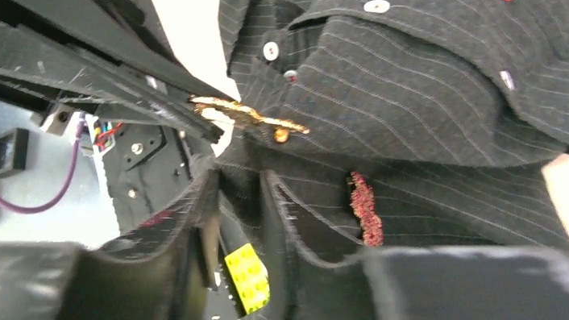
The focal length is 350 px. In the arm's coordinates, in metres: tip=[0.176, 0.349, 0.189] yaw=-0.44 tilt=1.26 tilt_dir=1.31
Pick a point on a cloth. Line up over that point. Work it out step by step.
Cloth: at (438, 90)
Going straight down, the gripper lands at: (237, 177)
Error right in the picture ≈ 0.082 m
Error up in the picture ≈ 0.045 m
Picture right, in the arm's axes = (cos(yaw), sin(yaw)) = (cos(-0.44), sin(-0.44)) = (0.905, -0.426)
Picture up, in the arm's axes = (-sin(yaw), cos(yaw)) = (0.426, 0.905)
Move = error right · picture right + error up · picture up = 0.082 · (0.905, -0.426) + 0.045 · (0.426, 0.905) = (0.093, 0.006) m
Target = tip + move = (0.176, 0.349) + (0.093, 0.006) = (0.269, 0.355) m
Length of the move = √(0.093² + 0.006²) = 0.093 m
Lined up before the move (within 0.02 m)? 0.093 ≥ 0.02, so no
